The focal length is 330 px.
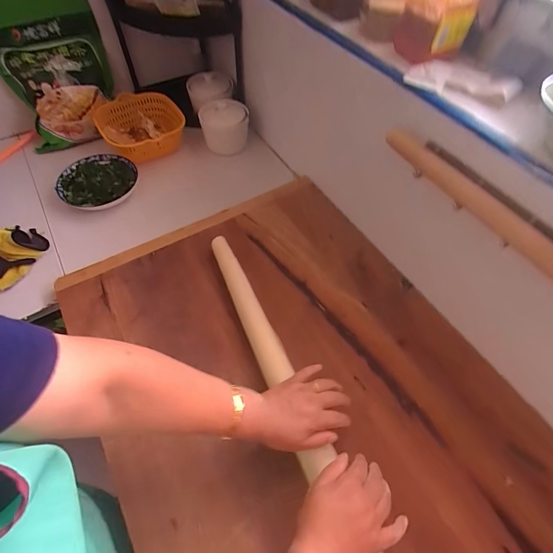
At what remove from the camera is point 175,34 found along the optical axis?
29.01 inches

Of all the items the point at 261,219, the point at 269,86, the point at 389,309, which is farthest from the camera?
the point at 269,86

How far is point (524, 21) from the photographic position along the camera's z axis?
1.421 feet

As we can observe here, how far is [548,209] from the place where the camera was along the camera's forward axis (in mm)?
378

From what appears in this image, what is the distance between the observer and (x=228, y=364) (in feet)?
1.945

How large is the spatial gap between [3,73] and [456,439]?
122.4 centimetres

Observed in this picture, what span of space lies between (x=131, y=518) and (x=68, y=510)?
26.6 cm

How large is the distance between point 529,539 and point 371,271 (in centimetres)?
44.4

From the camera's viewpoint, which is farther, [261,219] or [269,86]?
[269,86]

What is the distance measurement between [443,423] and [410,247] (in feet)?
3.021

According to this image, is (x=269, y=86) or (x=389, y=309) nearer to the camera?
(x=389, y=309)

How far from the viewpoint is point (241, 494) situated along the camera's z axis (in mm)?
452

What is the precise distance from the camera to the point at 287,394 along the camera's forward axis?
1.413 feet

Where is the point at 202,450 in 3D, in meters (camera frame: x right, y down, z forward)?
(-0.108, 0.253, 0.474)

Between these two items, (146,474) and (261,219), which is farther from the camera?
(261,219)

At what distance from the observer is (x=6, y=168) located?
0.875 m

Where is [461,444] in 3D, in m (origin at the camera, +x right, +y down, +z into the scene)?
(0.278, 0.252, 0.489)

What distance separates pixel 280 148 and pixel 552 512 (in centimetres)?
111.4

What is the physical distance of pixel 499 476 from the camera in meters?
0.466

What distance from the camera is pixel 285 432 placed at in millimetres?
404

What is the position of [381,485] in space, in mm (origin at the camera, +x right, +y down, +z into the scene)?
(132, 261, 408)

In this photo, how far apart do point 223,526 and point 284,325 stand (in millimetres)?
307

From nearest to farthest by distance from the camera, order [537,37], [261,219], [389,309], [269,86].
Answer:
[537,37] < [389,309] < [261,219] < [269,86]
